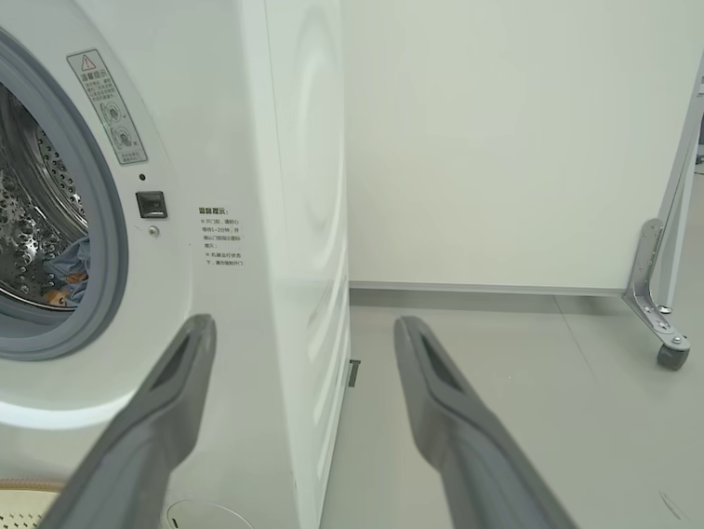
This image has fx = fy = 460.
Query: Give me the range from the camera to pixel (397, 294). Tell me briefly.
Result: 113.8 cm from the camera.
Query: Give me the range from the camera to pixel (78, 163). Tell me briefly.
Result: 31.8 cm from the camera.
Query: Give me the range from the camera to pixel (23, 24). Tell me briefly.
Result: 28.2 cm from the camera.
Query: Give me the range from the camera to pixel (29, 40). Tell me briefly.
Result: 28.7 cm from the camera.
Query: Give me the range from the camera to pixel (494, 312). Tell me briefly.
Result: 105.5 cm from the camera.
Query: Give me the range from the camera to pixel (678, 284). Tell me briefly.
Result: 116.3 cm from the camera.
Query: Camera distance of pixel (341, 468)? Tell me briefly.
Result: Somewhere near 67.3 cm.
Query: Compute the norm of the vector from pixel (29, 40) to pixel (23, 24). Tell me briefly.
Result: Looks like 1.0 cm.
